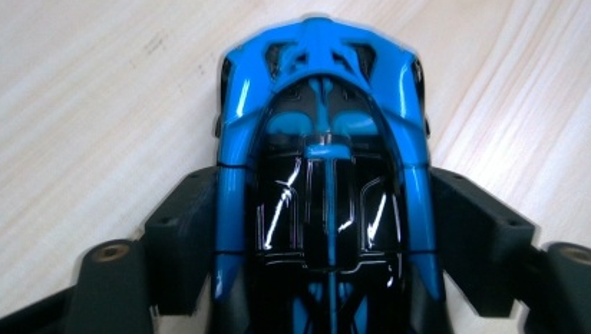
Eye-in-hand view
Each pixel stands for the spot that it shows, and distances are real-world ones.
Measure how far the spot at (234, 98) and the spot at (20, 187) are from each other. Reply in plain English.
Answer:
Between the spot at (234, 98) and the spot at (20, 187), the distance is 10.0 cm.
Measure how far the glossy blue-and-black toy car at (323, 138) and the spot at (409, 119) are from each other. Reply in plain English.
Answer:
Between the glossy blue-and-black toy car at (323, 138) and the spot at (409, 119), the distance is 2.5 cm.
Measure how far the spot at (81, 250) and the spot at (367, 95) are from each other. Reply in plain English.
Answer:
Between the spot at (81, 250) and the spot at (367, 95), the distance is 11.3 cm.
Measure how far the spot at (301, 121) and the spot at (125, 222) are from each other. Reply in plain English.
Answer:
Between the spot at (301, 121) and the spot at (125, 222), the distance is 7.9 cm.
